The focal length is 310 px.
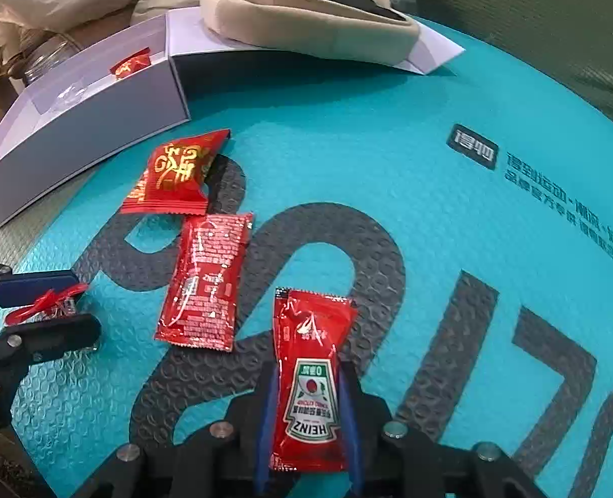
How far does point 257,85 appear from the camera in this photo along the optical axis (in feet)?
0.779

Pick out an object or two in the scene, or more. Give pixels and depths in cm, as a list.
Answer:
- ketchup packet (309, 383): 11.0 cm

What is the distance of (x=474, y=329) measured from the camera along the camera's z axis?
0.427 feet

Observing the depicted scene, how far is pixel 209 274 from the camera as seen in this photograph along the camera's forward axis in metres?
0.142

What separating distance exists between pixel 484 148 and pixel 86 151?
0.303 m

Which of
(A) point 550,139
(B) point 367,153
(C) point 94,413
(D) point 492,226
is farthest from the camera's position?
(A) point 550,139

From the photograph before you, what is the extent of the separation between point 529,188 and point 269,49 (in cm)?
20.9

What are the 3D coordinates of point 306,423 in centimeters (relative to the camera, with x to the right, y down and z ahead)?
(0.0, 6.6, 10.5)

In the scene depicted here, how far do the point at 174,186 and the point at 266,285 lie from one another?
77mm

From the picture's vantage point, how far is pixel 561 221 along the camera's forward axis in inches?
6.41

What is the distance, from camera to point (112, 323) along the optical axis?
0.451 feet

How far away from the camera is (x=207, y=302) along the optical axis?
0.447 feet

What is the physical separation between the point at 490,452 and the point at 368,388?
0.221ft

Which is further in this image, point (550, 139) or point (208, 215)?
point (550, 139)

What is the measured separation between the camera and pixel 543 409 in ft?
0.348

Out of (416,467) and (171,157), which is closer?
(416,467)

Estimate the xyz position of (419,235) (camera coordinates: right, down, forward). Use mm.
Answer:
(60, -8, 157)

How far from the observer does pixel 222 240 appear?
0.498ft
